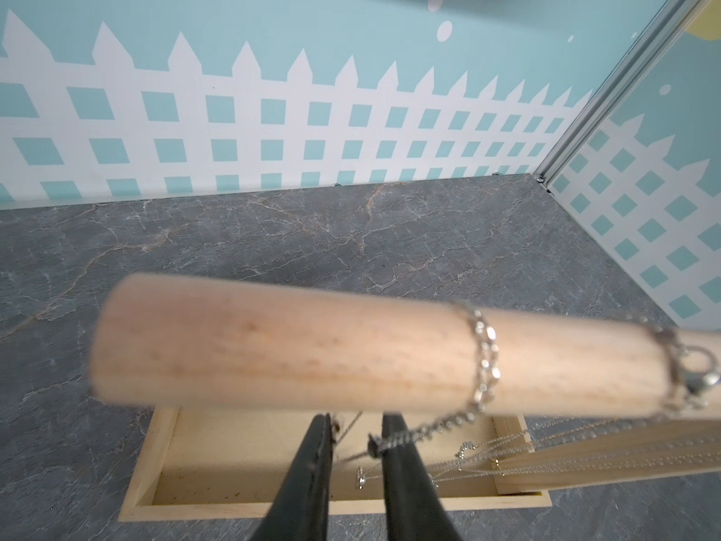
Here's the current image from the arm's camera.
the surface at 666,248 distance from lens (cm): 54.1
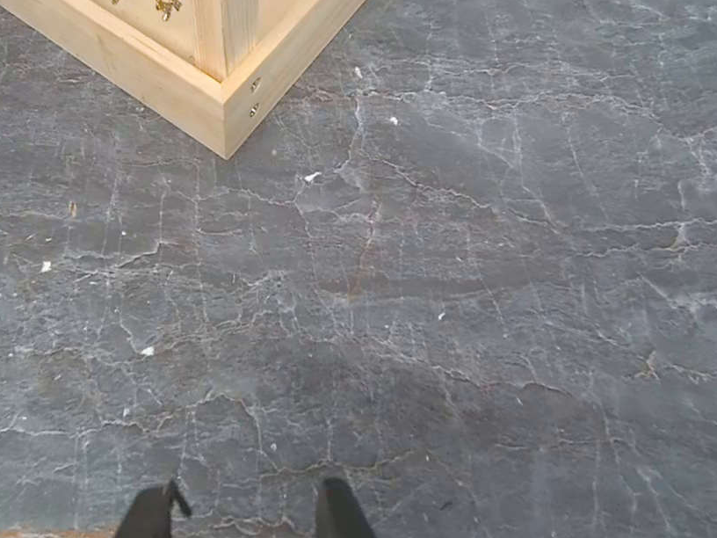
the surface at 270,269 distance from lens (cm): 23.4
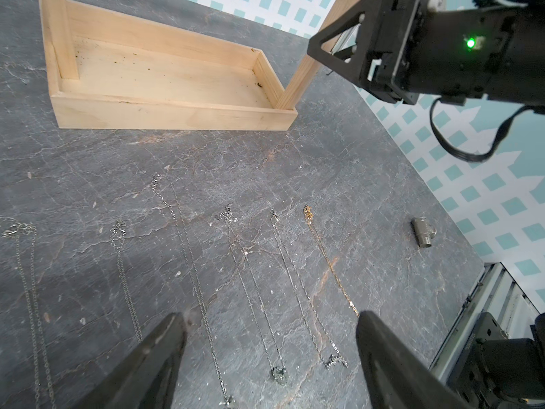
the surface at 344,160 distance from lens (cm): 44.2
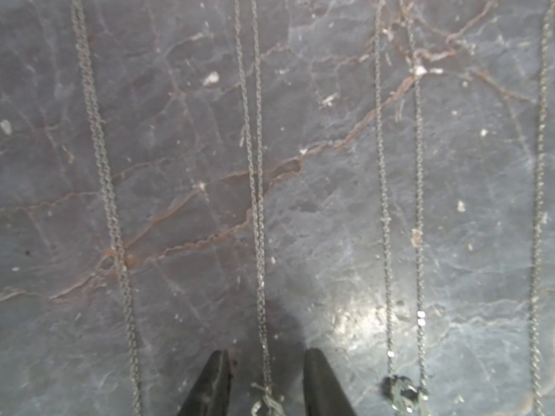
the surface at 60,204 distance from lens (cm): 9.3
